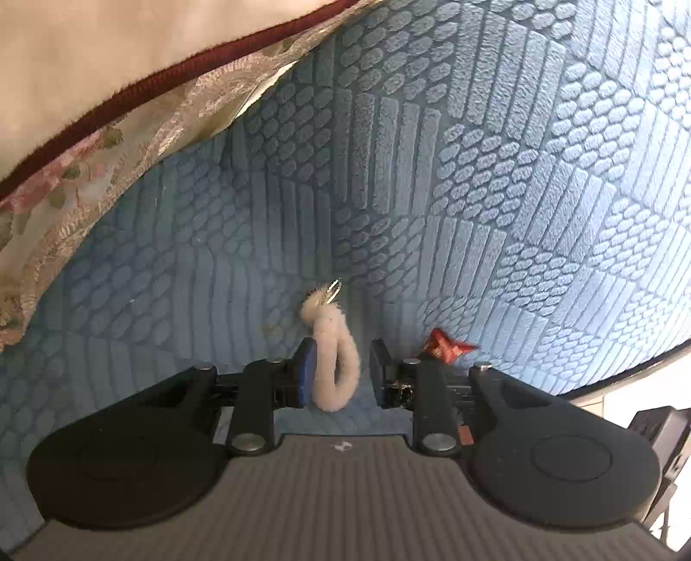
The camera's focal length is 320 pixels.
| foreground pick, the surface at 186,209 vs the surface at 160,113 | The surface at 160,113. |
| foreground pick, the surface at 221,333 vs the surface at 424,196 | The surface at 221,333. |
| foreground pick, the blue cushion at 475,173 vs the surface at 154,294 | The surface at 154,294. |
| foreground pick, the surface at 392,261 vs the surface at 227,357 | The surface at 227,357. |
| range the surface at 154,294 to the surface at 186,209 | 5.3 centimeters. |
